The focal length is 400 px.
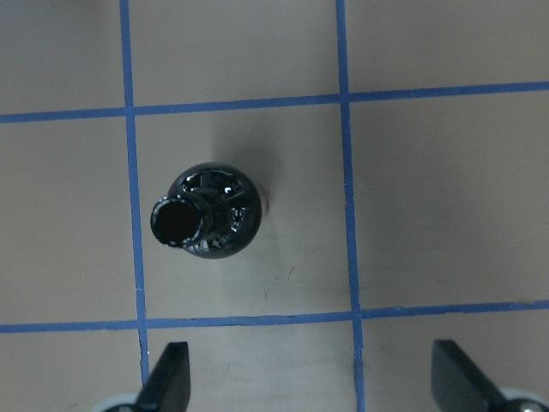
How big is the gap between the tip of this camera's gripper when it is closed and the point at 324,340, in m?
0.301

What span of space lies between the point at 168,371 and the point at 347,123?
36.2cm

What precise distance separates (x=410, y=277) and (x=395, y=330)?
6.1 cm

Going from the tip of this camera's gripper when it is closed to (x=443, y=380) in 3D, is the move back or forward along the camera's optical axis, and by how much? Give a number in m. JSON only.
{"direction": "back", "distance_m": 0.025}

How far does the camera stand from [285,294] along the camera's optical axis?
444 millimetres

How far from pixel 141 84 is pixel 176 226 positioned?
0.304m

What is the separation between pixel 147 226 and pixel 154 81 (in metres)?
0.161

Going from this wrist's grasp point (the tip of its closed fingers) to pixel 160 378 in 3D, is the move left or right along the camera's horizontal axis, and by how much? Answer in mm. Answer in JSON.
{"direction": "left", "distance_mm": 47}

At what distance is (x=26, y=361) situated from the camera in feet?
1.485

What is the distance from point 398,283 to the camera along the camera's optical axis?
440mm

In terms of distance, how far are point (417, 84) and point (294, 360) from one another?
33.4 cm

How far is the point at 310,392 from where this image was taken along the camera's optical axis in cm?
44.5

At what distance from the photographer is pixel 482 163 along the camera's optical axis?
0.435 meters

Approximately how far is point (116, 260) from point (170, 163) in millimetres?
125

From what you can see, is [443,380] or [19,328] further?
[19,328]

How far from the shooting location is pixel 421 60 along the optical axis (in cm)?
43.4

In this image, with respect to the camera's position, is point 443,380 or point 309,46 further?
point 309,46

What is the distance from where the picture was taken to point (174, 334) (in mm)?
447

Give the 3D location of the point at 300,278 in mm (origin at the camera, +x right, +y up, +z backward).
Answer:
(25, -82, -443)

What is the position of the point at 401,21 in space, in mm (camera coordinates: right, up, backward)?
(134, 201, -433)

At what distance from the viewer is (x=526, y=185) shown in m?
0.435

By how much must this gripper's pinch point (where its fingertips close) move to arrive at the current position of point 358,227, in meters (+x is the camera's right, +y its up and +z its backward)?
(0.077, 0.034, -0.279)

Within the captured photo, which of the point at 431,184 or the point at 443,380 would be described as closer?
the point at 443,380

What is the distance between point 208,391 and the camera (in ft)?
1.470

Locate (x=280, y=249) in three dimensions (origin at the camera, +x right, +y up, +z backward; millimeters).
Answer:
(2, -49, -443)
